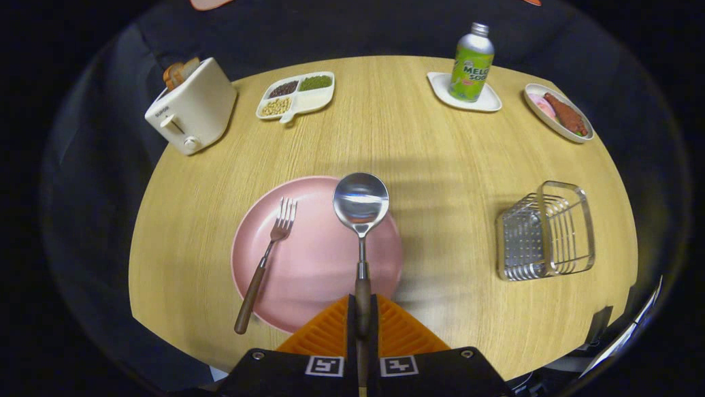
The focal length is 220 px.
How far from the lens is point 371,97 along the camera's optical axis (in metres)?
0.391

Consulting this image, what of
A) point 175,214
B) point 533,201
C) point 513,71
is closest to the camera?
point 533,201

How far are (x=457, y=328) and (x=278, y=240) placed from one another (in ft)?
0.829

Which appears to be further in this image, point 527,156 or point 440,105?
point 440,105

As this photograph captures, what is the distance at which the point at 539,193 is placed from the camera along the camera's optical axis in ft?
0.484

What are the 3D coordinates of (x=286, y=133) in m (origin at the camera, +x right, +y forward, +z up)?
(-0.120, 0.376, 0.136)

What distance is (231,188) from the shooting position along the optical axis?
338mm

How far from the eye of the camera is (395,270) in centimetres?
21.7

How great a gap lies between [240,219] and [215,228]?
5.4cm

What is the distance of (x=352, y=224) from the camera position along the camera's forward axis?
160 millimetres

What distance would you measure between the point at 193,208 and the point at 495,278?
1.594 feet

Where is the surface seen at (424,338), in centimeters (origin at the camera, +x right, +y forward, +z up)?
(3.3, 8.1, -7.5)

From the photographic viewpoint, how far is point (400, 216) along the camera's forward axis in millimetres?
270

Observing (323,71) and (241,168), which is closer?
(241,168)

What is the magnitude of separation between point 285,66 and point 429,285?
816 mm

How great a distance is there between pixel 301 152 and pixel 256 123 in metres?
0.159

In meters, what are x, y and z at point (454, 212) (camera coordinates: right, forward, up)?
(0.128, 0.259, -0.020)

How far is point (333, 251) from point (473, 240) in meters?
0.171

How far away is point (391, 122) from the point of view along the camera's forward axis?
0.348 meters

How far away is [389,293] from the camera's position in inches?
8.01

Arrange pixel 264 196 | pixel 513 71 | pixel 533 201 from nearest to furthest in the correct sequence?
pixel 533 201 → pixel 264 196 → pixel 513 71

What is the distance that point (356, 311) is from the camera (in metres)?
0.120

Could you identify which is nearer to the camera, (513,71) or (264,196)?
(264,196)
